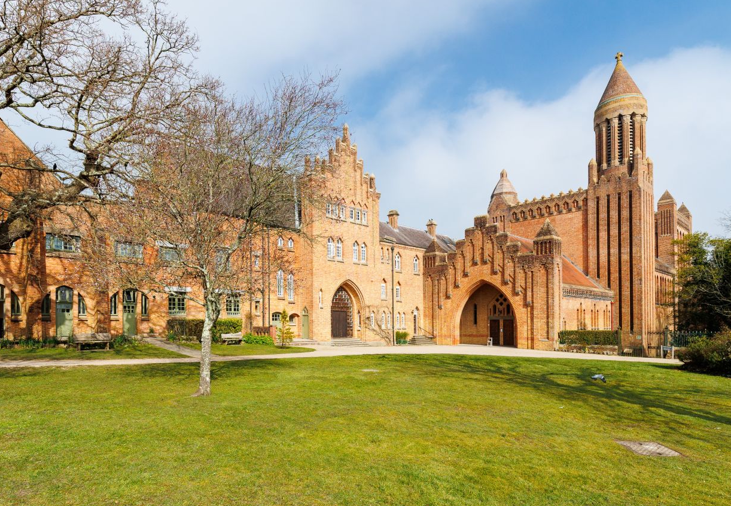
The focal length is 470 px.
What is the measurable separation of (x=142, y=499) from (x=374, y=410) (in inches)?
215

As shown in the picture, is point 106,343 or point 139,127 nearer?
point 139,127

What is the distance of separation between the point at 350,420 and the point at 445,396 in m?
3.64

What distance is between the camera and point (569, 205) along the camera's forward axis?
44.3m

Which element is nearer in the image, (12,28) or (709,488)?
(709,488)

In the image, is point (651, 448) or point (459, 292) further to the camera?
point (459, 292)

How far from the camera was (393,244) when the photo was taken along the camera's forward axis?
40.3m

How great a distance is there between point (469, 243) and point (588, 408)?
27.5 meters

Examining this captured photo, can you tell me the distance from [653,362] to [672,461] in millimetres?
18471

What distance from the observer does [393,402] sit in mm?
11207

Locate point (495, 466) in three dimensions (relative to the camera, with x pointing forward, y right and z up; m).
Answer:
(6.76, 1.85, -3.03)

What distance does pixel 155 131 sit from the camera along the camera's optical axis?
11832 millimetres

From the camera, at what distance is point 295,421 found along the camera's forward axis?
30.1ft

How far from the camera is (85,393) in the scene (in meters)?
11.6

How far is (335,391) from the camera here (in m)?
12.5

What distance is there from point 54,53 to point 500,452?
12514 millimetres

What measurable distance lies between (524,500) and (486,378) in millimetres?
10563

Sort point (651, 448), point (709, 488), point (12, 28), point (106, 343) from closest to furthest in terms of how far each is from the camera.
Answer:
point (709, 488)
point (651, 448)
point (12, 28)
point (106, 343)

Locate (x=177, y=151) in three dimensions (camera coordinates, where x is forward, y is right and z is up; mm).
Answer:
(11992, -4760, 2568)

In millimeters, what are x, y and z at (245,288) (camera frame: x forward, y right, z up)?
(12842, -3240, -959)

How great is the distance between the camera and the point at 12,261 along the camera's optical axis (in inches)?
947

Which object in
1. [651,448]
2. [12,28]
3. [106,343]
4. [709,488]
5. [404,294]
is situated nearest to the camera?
[709,488]

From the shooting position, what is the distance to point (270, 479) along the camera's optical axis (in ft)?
20.2
